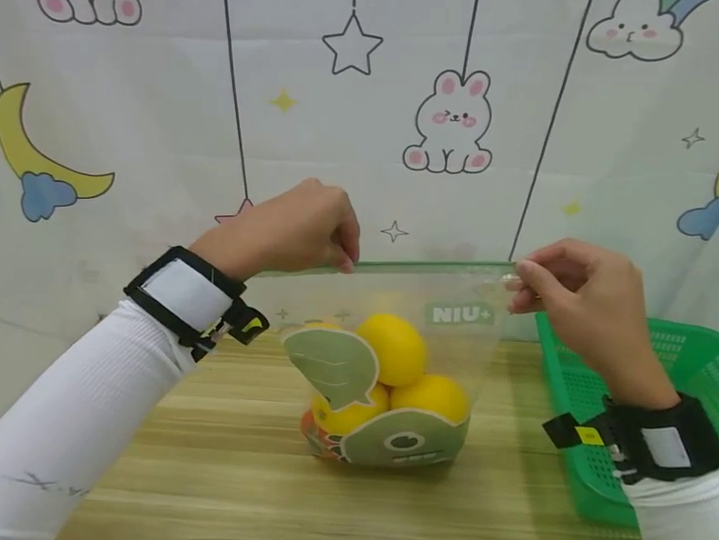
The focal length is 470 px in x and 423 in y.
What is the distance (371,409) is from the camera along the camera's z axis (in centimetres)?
48.3

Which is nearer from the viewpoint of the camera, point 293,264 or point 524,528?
point 293,264

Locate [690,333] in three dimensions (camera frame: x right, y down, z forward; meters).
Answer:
(0.488, 0.104, 0.717)

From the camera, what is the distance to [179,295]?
0.935 feet

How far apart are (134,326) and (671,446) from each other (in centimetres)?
36.9

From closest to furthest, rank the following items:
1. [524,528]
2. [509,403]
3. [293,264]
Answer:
1. [293,264]
2. [524,528]
3. [509,403]

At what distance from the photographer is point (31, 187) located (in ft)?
2.007

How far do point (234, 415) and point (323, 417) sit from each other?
186 mm

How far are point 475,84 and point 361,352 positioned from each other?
1.287 ft

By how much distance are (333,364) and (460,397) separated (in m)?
0.149

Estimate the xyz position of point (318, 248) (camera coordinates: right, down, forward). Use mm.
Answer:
(-33, -18, 360)

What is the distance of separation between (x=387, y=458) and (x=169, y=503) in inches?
9.83

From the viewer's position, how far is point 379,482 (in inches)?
21.53

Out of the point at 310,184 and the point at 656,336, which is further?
the point at 656,336

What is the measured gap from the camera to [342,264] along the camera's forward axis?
415mm

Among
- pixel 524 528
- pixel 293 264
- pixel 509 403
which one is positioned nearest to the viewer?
pixel 293 264

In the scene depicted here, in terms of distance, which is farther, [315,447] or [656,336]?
[656,336]

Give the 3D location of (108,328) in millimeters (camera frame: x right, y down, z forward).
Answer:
(-156, 40, 278)

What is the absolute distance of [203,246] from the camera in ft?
1.057

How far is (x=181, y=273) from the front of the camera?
292 mm

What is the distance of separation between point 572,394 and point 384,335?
25.7cm

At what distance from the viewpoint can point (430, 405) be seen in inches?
19.25

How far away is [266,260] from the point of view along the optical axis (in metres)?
0.331
